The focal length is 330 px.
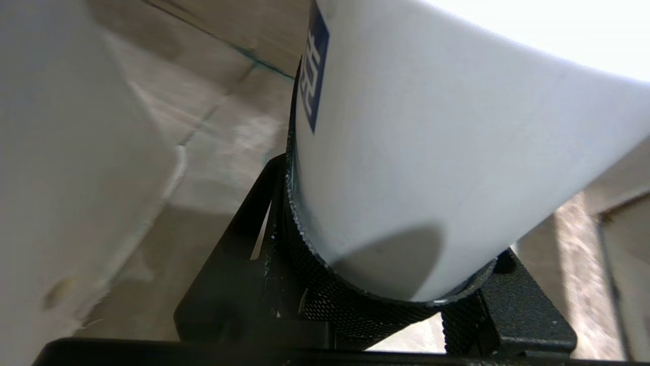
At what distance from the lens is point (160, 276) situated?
0.222 meters

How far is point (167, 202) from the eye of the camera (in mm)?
251

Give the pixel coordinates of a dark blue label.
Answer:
(315,66)

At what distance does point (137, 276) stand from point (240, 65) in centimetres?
23.7

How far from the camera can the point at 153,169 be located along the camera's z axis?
0.227 metres

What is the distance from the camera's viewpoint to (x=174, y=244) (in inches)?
9.28

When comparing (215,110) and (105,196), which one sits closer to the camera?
(105,196)

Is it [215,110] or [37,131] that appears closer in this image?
[37,131]

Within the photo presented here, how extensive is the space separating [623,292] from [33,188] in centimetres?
40.4

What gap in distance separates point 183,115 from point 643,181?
0.424 metres

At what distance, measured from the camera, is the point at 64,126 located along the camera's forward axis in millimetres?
141

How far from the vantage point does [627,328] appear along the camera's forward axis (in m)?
0.249

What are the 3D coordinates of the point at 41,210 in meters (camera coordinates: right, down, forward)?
(-0.126, 0.013, 0.143)

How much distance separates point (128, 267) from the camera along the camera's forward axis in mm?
219

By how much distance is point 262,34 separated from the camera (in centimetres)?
34.6

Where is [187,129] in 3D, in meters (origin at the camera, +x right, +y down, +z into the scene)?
(-0.122, -0.047, 0.289)

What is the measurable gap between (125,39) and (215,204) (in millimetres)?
203

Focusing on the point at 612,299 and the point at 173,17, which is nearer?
the point at 612,299
